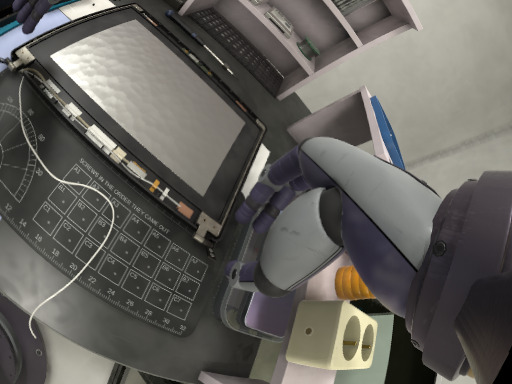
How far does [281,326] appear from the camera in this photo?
227 mm

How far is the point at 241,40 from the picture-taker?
1.389 ft

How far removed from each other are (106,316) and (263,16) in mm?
492

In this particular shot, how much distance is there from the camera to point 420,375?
0.387ft

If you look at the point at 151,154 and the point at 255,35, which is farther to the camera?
the point at 255,35

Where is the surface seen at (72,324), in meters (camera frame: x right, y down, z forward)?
(-0.154, 0.111, 0.113)

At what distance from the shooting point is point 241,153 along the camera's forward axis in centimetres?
31.5

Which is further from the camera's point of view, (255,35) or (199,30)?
(255,35)

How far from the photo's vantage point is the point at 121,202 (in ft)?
0.587

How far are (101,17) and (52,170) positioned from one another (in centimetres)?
24.2

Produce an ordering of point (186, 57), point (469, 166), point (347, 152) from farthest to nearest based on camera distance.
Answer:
1. point (469, 166)
2. point (186, 57)
3. point (347, 152)

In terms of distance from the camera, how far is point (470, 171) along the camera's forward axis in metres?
1.057

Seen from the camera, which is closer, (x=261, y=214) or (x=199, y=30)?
(x=261, y=214)

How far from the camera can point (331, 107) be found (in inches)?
14.54

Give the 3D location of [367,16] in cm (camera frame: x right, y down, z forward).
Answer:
(25.0, -39.4, 33.3)

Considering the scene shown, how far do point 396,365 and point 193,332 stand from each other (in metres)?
0.222

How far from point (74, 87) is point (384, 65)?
5.072ft

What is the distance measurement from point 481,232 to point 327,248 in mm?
58

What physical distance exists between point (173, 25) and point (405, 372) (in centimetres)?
59.0

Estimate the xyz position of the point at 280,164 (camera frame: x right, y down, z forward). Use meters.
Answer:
(0.017, -0.020, 0.155)

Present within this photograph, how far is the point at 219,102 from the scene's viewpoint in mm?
314

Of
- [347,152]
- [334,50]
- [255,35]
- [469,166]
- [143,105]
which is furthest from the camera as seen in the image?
[469,166]

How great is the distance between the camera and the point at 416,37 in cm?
84.2
